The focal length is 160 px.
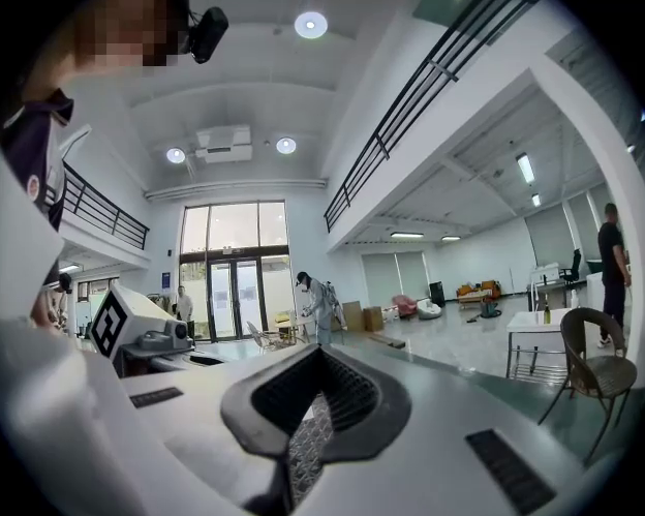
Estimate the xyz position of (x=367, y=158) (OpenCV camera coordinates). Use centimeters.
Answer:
(78.6, -175.4, 245.0)

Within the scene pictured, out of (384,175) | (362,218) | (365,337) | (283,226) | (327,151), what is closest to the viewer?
(384,175)

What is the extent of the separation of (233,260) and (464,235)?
23.474 feet

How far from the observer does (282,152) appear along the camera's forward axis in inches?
132.87

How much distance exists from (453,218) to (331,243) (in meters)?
3.398

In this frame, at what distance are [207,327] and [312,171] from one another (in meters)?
5.465

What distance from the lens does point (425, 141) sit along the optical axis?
1271mm

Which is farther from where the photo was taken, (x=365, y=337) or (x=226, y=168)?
(x=226, y=168)

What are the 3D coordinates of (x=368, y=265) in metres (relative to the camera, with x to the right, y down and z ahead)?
(1.442, 0.223, 4.764)

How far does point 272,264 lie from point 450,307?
5.769m

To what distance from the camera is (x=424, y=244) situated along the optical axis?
559.1 centimetres

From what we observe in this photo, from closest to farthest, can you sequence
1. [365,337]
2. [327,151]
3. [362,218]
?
[362,218], [365,337], [327,151]

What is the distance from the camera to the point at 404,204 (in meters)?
2.676

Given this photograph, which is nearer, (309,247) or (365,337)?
(365,337)

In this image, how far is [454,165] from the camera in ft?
4.749

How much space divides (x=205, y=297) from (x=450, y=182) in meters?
5.798

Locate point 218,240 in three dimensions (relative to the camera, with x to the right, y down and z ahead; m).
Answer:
(-2.891, -0.517, 3.873)

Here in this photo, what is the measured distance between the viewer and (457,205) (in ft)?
8.859

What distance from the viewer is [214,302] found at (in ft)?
11.433

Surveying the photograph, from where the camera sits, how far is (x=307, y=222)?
449.4cm

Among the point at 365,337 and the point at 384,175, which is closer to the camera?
the point at 384,175

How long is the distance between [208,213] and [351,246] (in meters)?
4.445

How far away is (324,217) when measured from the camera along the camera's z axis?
4676 mm
